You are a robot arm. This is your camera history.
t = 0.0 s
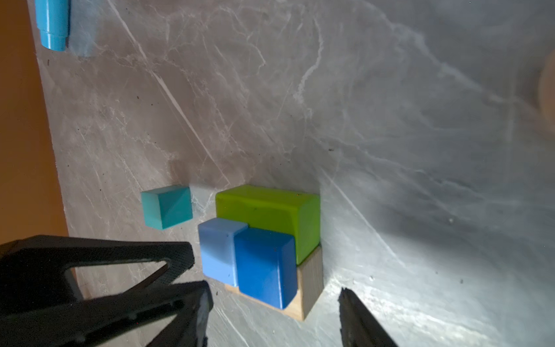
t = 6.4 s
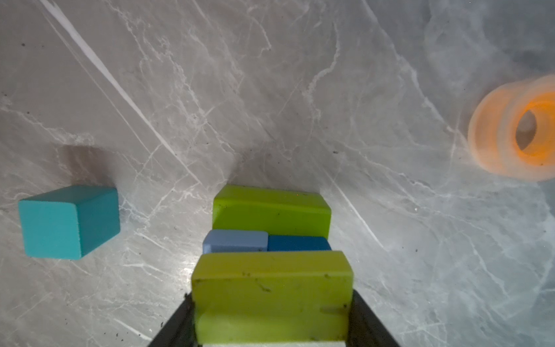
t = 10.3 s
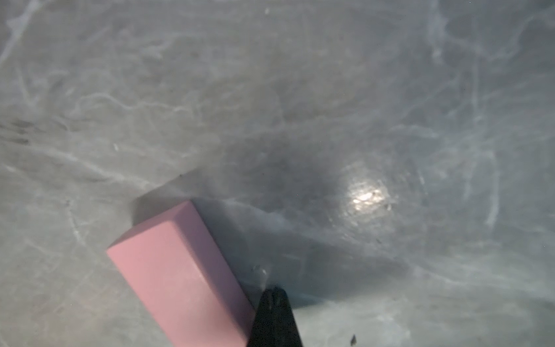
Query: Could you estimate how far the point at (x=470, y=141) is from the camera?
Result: 76 mm
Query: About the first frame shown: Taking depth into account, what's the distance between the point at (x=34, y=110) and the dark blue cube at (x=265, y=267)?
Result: 601 mm
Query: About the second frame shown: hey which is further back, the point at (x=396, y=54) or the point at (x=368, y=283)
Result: the point at (x=368, y=283)
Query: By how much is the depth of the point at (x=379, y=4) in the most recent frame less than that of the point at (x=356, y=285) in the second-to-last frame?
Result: 87 mm
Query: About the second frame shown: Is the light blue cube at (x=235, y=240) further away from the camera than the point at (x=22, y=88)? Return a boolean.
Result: false
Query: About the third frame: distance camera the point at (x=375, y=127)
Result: 76 mm
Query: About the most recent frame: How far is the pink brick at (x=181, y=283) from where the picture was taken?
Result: 77 mm
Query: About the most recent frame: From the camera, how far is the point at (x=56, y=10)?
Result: 70 mm
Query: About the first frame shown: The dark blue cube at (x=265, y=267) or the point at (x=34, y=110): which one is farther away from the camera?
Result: the point at (x=34, y=110)
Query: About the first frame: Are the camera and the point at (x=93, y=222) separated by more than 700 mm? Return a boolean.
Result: false
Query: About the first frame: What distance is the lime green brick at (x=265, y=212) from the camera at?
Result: 121 mm
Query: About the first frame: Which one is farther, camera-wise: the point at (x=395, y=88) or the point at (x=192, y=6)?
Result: the point at (x=192, y=6)
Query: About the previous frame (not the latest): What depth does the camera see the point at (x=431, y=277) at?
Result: 153 mm
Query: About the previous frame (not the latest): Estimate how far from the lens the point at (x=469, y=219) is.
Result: 146 mm
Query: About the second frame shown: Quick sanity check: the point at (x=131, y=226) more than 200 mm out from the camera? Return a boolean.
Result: false
